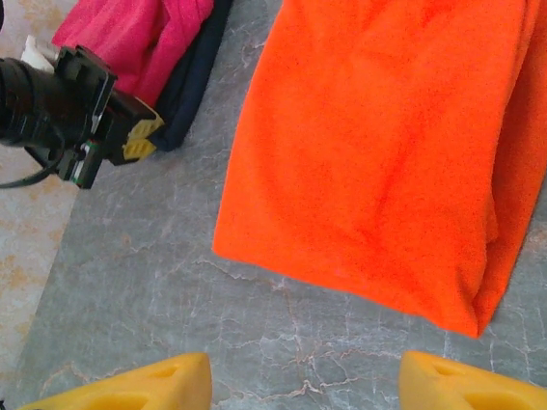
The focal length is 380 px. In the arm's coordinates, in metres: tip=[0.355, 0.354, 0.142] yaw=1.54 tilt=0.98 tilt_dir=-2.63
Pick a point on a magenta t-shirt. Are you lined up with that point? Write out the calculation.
Magenta t-shirt: pixel (136, 40)
Spot straight below the gripper: (455, 364)
Offset right in the image ≈ -0.233 m
Offset up in the image ≈ 0.290 m
Image right, in the arm's axes = (cos(yaw), sin(yaw)) = (cos(1.54), sin(1.54)) = (0.031, 1.000)
Image up, in the arm's axes = (-sin(yaw), cos(yaw)) = (-1.000, 0.031)
Move = offset right * image right + offset up * image up = -0.233 * (0.031, 1.000) + 0.290 * (-1.000, 0.031) = (-0.297, -0.224) m
Target = tip + move = (0.355, 0.354) + (-0.297, -0.224) = (0.058, 0.130) m
Length of the move = sqrt((-0.297)^2 + (-0.224)^2) = 0.372 m
Lined up (within 0.02 m)? 0.372 >= 0.02, so no
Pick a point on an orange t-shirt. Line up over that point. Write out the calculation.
Orange t-shirt: pixel (396, 155)
Spot straight below the gripper: (455, 364)
Offset right in the image ≈ -0.005 m
Offset up in the image ≈ 0.100 m
Image right, in the arm's axes = (cos(yaw), sin(yaw)) = (cos(1.54), sin(1.54)) = (0.031, 1.000)
Image up, in the arm's axes = (-sin(yaw), cos(yaw)) = (-1.000, 0.031)
Move = offset right * image right + offset up * image up = -0.005 * (0.031, 1.000) + 0.100 * (-1.000, 0.031) = (-0.100, -0.002) m
Target = tip + move = (0.355, 0.354) + (-0.100, -0.002) = (0.255, 0.352) m
Length of the move = sqrt((-0.100)^2 + (-0.002)^2) = 0.100 m
Lined up before the move (within 0.02 m)? 0.100 >= 0.02, so no
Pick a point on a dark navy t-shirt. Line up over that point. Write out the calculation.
Dark navy t-shirt: pixel (194, 87)
Spot straight below the gripper: (455, 364)
Offset right in the image ≈ -0.204 m
Offset up in the image ≈ 0.252 m
Image right, in the arm's axes = (cos(yaw), sin(yaw)) = (cos(1.54), sin(1.54)) = (0.031, 1.000)
Image up, in the arm's axes = (-sin(yaw), cos(yaw)) = (-1.000, 0.031)
Move = offset right * image right + offset up * image up = -0.204 * (0.031, 1.000) + 0.252 * (-1.000, 0.031) = (-0.258, -0.196) m
Target = tip + move = (0.355, 0.354) + (-0.258, -0.196) = (0.097, 0.158) m
Length of the move = sqrt((-0.258)^2 + (-0.196)^2) = 0.324 m
Lined up before the move (within 0.02 m)? 0.324 >= 0.02, so no
